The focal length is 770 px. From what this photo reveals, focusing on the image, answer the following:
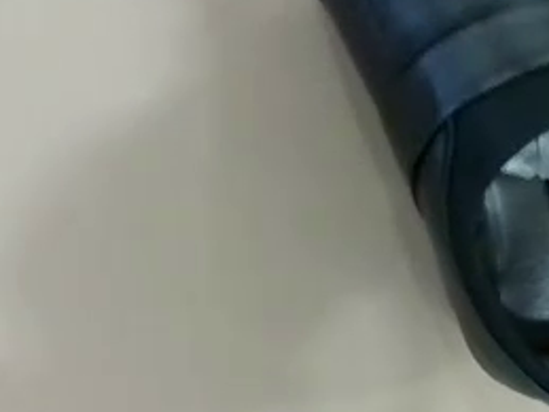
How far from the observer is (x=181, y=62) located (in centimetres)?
28.1

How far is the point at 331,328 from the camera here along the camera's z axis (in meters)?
0.310

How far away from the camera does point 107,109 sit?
0.281m

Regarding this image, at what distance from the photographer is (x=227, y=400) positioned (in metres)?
0.313

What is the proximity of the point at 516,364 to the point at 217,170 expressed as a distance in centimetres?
13.1

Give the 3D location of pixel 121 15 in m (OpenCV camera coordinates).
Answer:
(-0.056, -0.070, 0.274)

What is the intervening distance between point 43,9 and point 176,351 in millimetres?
143

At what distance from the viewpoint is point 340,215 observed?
30.0 cm

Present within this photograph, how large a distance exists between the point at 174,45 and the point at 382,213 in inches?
4.06

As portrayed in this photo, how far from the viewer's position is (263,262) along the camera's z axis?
0.301 metres

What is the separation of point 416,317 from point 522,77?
137 mm

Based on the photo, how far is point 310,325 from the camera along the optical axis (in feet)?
1.014

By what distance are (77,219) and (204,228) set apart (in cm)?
4.9

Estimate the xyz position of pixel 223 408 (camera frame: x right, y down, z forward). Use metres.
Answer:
(-0.022, 0.084, 0.313)

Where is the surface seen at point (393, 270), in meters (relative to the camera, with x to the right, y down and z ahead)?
(0.048, 0.026, 0.308)

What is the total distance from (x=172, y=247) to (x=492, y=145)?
0.138 meters

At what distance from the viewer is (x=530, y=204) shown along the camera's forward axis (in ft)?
0.854

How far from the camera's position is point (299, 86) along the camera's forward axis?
28.7 centimetres
